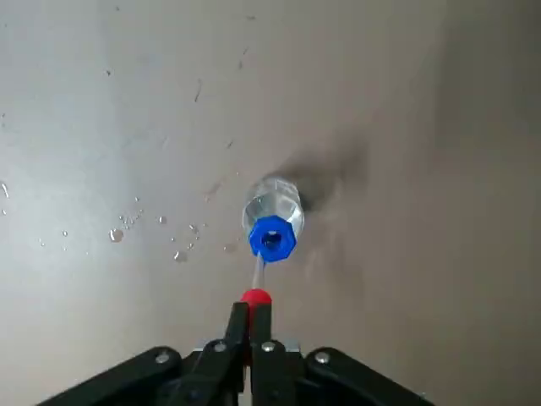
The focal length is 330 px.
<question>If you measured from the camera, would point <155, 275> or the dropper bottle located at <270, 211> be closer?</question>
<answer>The dropper bottle located at <270, 211>, by the look of it.</answer>
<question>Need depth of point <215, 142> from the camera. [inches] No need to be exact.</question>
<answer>Approximately 13in.</answer>
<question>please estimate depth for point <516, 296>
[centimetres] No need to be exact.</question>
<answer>Around 39cm.</answer>
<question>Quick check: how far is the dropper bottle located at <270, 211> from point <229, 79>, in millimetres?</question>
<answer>140mm or so.</answer>
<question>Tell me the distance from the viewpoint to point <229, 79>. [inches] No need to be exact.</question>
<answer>12in or so.</answer>
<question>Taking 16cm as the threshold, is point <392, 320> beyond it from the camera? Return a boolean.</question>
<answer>true</answer>
